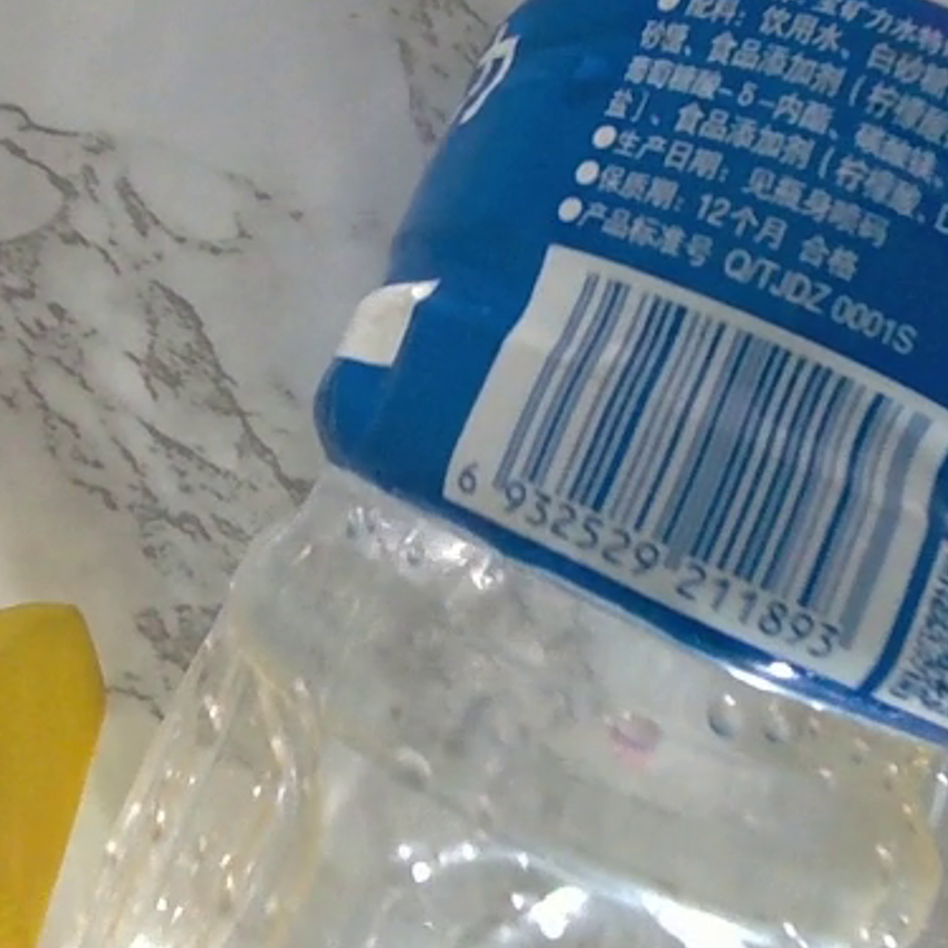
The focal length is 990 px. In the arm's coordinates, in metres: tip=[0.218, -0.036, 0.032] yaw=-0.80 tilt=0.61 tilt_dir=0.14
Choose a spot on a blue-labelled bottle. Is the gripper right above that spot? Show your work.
Blue-labelled bottle: pixel (704, 395)
Where the gripper would land: (462, 594)
Offset right in the image ≈ -0.002 m
Offset up in the image ≈ 0.028 m
Image right, in the arm's axes = (cos(yaw), sin(yaw)) = (cos(-0.80), sin(-0.80)) = (0.697, -0.717)
Image up, in the arm's axes = (-sin(yaw), cos(yaw)) = (0.717, 0.697)
Move = offset right × image right + offset up × image up = -0.002 × (0.697, -0.717) + 0.028 × (0.717, 0.697) = (0.019, 0.021) m
Target = tip + move = (0.218, -0.036) + (0.019, 0.021) = (0.237, -0.015) m
Length of the move = √(0.019² + 0.021²) = 0.028 m
Lined up (within 0.02 m)? 0.028 ≥ 0.02, so no
